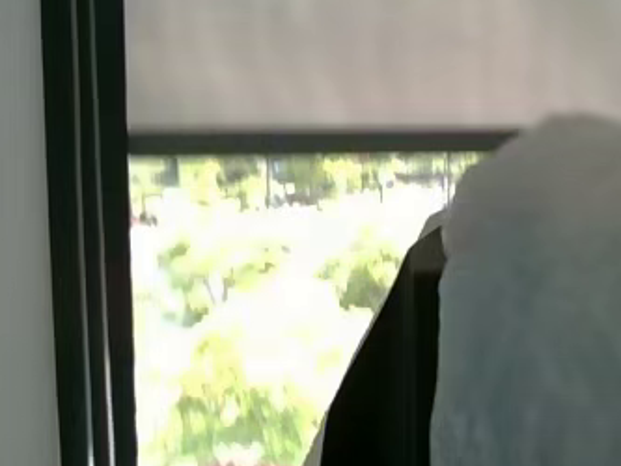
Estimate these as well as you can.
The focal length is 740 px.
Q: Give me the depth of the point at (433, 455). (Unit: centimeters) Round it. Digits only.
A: 6
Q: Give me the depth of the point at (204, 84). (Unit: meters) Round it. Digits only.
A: 0.72
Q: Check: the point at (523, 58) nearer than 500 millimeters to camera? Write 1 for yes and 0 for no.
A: 0
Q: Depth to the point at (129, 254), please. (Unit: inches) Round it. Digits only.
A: 28
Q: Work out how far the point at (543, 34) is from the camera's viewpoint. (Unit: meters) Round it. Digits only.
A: 0.79
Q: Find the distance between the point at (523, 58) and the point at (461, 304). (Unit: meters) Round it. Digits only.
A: 0.78
